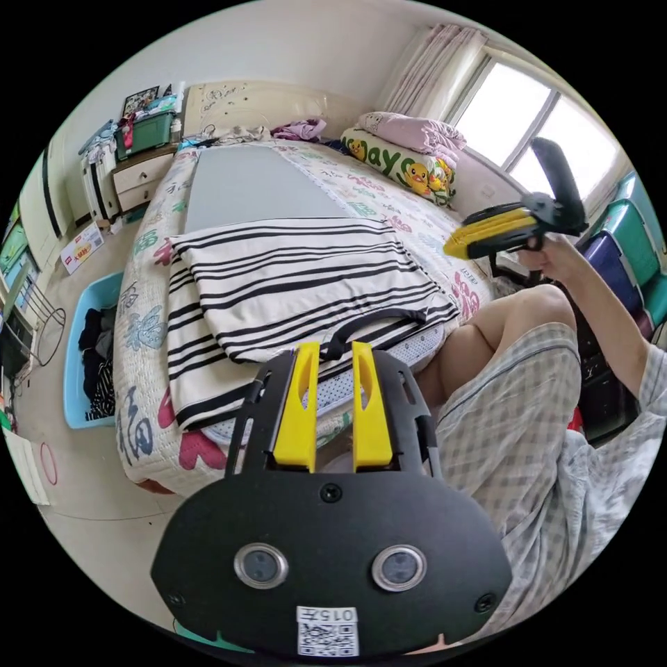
[request] Tell me the distance between the spot at 326,177 and the spot at 189,410.
A) 149 centimeters
B) 48 centimeters
C) 70 centimeters
D) 102 centimeters
[reply] D
[request] Distance from the spot at 293,169 to the spot at 278,206?
A) 87 centimeters
B) 24 centimeters
C) 45 centimeters
[reply] C
[request] From the camera, how far is the spot at 260,429?
A) 7 centimeters
B) 11 centimeters
[reply] A
[request] Tell which is farther away: the spot at 248,288 or the spot at 278,206.
A) the spot at 278,206
B) the spot at 248,288
[reply] A
[request] Please determine how far apart the spot at 248,288 and the spot at 377,188 are.
A) 99 centimeters
B) 67 centimeters
[reply] A
[request] How far is the spot at 377,188 from where the picture was taken?
A) 56 centimeters
B) 128 centimeters
C) 85 centimeters
D) 195 centimeters
[reply] C
[request] Find how much deeper the spot at 293,169 is than the spot at 189,410 in this image.
A) 49 centimeters
B) 104 centimeters
[reply] A
[request] What's the distance to the spot at 326,177 from the camera position?
A) 73 centimeters
B) 39 centimeters
C) 137 centimeters
D) 21 centimeters
[reply] A
